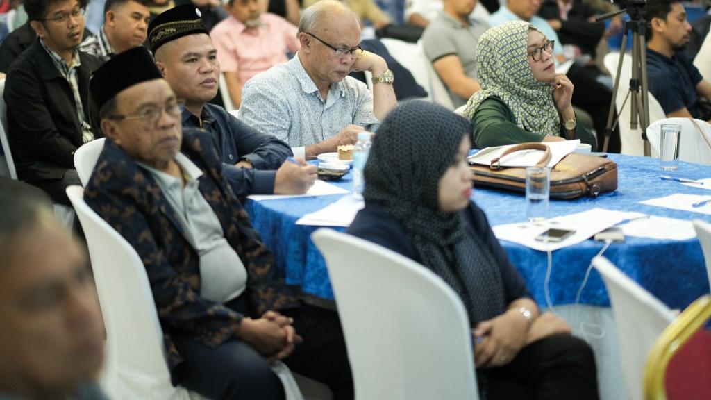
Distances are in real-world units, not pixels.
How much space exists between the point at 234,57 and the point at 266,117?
230 cm

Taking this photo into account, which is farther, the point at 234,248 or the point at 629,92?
the point at 629,92

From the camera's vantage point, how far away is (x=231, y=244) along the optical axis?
92.4 inches

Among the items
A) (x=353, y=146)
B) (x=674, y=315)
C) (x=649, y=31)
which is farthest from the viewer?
(x=649, y=31)

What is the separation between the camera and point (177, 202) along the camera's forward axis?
88.0 inches

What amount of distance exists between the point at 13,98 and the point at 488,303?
109 inches

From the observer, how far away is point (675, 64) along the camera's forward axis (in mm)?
5188

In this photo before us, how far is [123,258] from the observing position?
6.68ft

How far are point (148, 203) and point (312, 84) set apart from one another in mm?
1611

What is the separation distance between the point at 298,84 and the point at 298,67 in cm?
8

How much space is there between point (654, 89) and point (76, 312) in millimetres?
4555

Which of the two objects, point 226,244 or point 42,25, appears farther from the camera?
point 42,25

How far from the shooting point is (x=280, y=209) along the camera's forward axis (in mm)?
2525

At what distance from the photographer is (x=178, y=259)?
7.26ft

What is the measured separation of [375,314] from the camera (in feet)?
5.49

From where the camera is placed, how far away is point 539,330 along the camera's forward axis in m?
2.02

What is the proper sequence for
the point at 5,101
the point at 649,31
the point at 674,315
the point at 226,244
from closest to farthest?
the point at 674,315
the point at 226,244
the point at 5,101
the point at 649,31

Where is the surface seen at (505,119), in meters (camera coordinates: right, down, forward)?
(0.64, -0.34, 3.49)

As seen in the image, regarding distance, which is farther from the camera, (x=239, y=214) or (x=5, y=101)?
(x=5, y=101)

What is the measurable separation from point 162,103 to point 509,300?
3.54 feet

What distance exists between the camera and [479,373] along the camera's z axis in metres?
1.93

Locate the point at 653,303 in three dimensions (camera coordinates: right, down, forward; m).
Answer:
(0.53, 0.18, 1.46)

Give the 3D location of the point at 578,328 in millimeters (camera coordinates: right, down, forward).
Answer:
(613, 352, 2250)
